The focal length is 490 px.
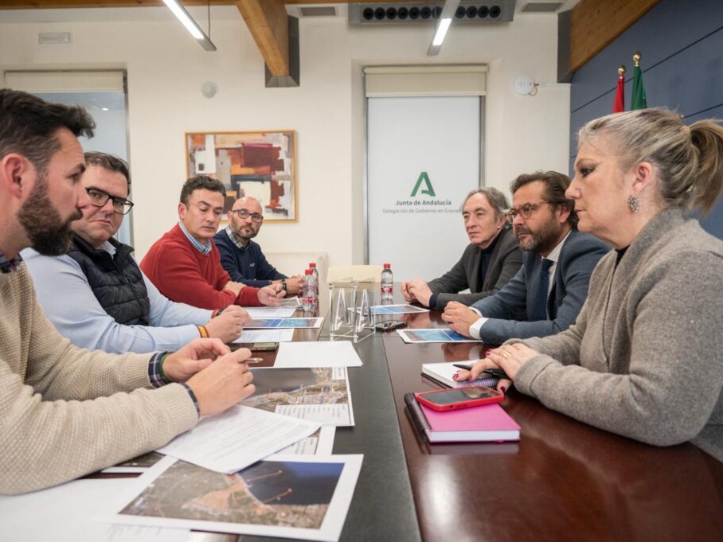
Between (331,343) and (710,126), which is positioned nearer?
(710,126)

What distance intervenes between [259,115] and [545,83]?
9.09ft

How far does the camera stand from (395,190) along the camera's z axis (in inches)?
204

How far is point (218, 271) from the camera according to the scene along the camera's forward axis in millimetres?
3169

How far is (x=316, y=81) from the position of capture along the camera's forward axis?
15.5 ft

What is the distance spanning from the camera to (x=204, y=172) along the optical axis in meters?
4.74

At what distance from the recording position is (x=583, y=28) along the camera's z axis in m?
4.38

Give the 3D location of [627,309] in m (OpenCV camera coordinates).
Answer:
(0.57, 0.08, 1.07)

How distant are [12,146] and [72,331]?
776 millimetres

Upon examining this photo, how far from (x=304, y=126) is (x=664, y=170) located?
3.97 metres

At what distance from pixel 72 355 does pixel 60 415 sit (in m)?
0.43

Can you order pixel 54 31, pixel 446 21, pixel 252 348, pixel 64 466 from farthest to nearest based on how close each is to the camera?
pixel 54 31, pixel 446 21, pixel 252 348, pixel 64 466

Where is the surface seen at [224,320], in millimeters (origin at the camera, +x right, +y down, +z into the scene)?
(-494, 177, 1733)

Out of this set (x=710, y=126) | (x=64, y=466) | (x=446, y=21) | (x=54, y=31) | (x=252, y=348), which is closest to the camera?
(x=64, y=466)

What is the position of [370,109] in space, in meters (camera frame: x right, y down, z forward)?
(0.09, -1.69, 5.11)

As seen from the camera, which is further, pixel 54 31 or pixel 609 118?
pixel 54 31

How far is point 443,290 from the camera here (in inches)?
135

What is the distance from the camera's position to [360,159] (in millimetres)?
5046

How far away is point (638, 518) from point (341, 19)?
4.86 metres

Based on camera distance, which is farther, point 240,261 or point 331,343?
point 240,261

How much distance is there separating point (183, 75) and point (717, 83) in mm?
4260

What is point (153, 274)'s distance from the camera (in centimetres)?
258

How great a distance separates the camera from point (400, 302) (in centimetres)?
294
